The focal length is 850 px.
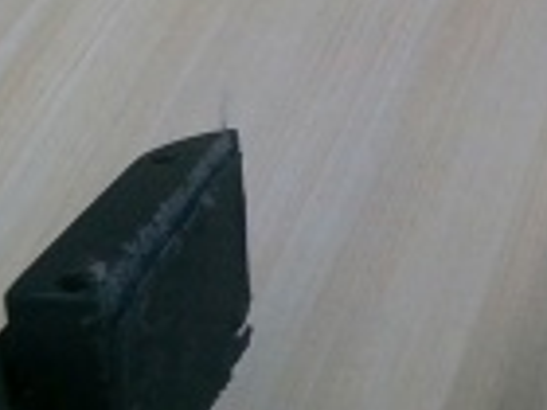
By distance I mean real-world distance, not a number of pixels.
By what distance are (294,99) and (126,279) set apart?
4.67 inches

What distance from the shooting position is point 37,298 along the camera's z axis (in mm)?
72

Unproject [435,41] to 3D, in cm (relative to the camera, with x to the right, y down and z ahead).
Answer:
(3.7, -3.8, 18.9)

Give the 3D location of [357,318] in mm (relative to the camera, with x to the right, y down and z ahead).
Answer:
(17, 22, 165)

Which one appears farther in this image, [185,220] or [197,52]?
[197,52]

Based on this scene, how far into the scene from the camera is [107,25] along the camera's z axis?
0.674ft

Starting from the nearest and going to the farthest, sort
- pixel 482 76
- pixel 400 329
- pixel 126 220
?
1. pixel 126 220
2. pixel 400 329
3. pixel 482 76

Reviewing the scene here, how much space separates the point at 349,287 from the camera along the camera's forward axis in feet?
0.549

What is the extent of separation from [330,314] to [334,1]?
3.01 inches

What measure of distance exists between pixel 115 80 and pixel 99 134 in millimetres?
14

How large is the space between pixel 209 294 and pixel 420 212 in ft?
0.292

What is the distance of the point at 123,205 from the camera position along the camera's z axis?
85 mm

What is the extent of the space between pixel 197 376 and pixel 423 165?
0.324ft

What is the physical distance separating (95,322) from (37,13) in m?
0.154

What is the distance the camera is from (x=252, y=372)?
164 mm

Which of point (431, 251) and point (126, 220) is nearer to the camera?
point (126, 220)

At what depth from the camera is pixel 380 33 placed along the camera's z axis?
192 millimetres

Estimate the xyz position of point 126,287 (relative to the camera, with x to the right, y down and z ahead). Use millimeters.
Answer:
(-11, 7, 74)

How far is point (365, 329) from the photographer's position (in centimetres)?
16.3

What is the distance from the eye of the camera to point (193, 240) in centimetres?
8.6

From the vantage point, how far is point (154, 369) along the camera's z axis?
0.079 m

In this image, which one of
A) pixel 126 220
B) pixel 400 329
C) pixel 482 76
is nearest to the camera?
pixel 126 220
